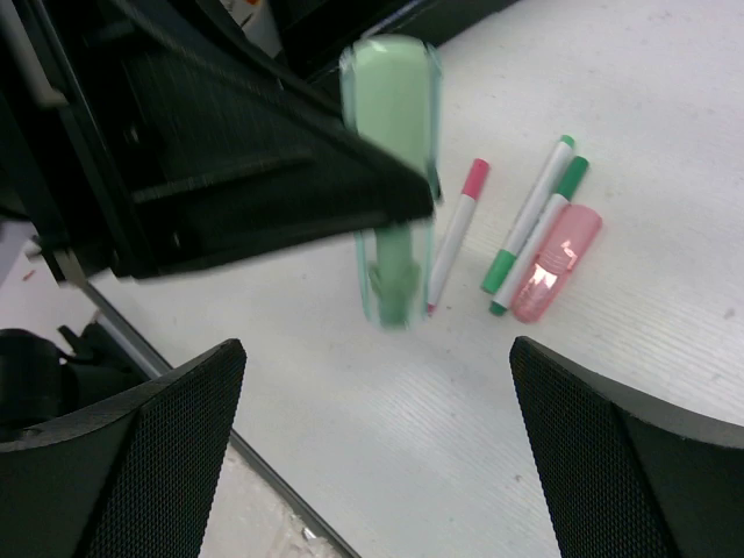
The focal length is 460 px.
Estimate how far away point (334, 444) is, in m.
0.353
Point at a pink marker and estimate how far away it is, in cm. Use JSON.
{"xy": [458, 226], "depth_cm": 34.0}
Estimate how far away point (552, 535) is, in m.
0.277
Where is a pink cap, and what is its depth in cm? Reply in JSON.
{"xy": [577, 227], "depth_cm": 29.9}
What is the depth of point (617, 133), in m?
0.311
